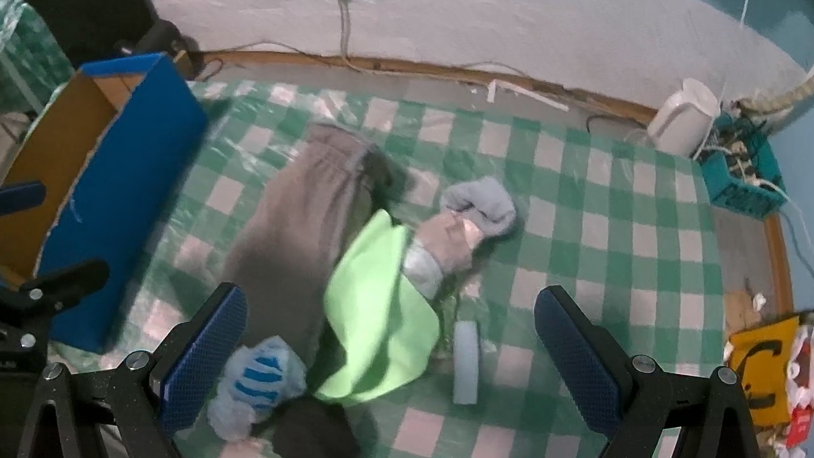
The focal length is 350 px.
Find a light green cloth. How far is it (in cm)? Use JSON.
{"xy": [386, 328], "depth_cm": 22.0}
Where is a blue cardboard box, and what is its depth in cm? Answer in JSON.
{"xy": [113, 144], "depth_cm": 24.3}
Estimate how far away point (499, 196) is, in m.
0.27
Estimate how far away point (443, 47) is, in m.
0.85
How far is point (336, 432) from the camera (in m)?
0.18
